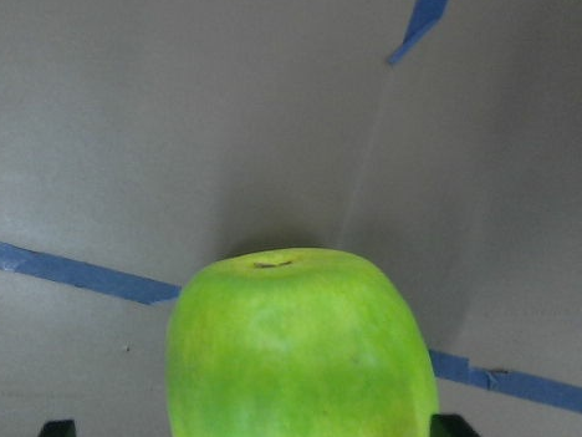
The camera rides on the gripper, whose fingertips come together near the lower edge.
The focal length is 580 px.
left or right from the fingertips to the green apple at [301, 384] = right
